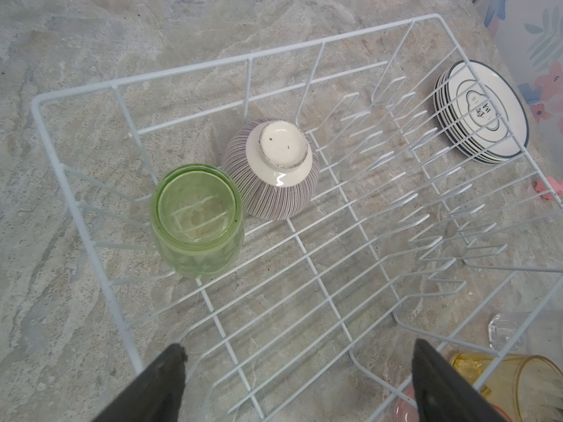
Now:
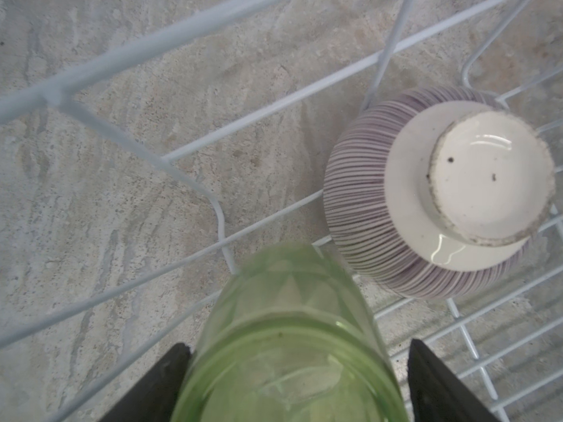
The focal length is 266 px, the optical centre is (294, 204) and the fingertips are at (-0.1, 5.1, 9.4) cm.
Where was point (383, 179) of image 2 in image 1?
[245, 148]
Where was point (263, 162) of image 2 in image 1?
[186, 156]
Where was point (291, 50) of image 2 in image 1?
[205, 101]
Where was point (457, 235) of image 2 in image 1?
[275, 167]
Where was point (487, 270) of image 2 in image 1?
[293, 187]
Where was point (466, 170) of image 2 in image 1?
[277, 144]
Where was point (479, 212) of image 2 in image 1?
[283, 159]
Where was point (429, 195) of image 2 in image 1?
[261, 150]
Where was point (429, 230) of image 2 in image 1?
[264, 167]
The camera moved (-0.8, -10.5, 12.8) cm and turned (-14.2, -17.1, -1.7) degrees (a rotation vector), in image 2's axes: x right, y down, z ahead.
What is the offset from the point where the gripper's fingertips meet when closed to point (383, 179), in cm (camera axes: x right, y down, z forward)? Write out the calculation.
Match in image 1: (245, 148)
Lens distortion: small
Without the rotation = (245, 148) rotated by (14.2, 17.1, 1.7) degrees = (328, 74)
Shift in y = 74 - 179 = -105 px
Pixels from centre = 74 - 204 = -130 px
Depth = (focal length × move down - pixels from centre × move ahead) / shift = (266 × (-10.5) - (-130) × 12.8) / (-105) = (-2793 - (-1664)) / (-105) = -1129 / (-105) = 10.8 cm
Right of the camera = (x - centre x) × depth / focal length = (383 - 294) × 10.8 / 266 = 3.6 cm
Down from the camera = (y - centre y) × depth / focal length = (179 - 204) × 10.8 / 266 = -1.0 cm
Offset = (right, down, depth) - fingertips = (3.6, -1.0, 10.8) - (-0.1, 5.1, 9.4) = (3.7, -6.1, 1.4) cm
Would closing now pinch that exact spot? no
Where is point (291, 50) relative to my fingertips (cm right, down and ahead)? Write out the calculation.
Match in image 1: (205, 101)
Lens distortion: small, but non-square pixels can throw off triangulation
Depth by eye ≈ 18.7 cm
Right of the camera ≈ -0.2 cm
Down from the camera ≈ -10.1 cm
Offset = (right, down, depth) - fingertips = (-0.2, -10.1, 18.7) - (-0.1, 5.1, 9.4) = (-0.1, -15.2, 9.3) cm
Would closing now pinch that exact spot? no
